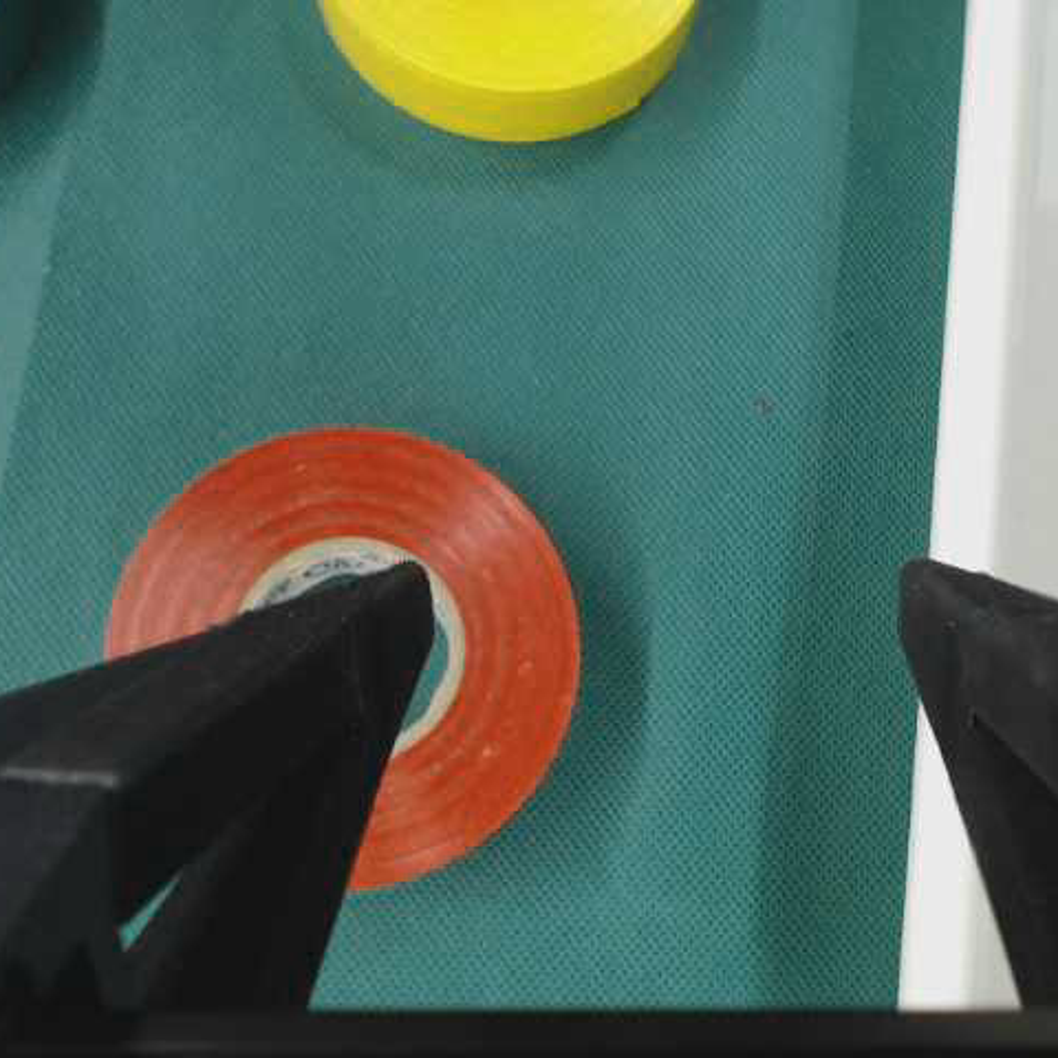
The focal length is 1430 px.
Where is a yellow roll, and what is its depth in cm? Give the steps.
Location: (516, 71)
Opposite edges: (358, 70), (666, 70)
Size in pixels = 666 - 358 = 308 px
True size: about 5.7 cm
Distance from the camera = focal length * true size / size in pixels = 1430 * 5.7 / 308 = 26.5 cm
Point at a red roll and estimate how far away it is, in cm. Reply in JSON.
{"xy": [307, 508], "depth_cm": 23.1}
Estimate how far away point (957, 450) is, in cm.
22.4
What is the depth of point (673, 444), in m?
0.261
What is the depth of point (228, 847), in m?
0.125
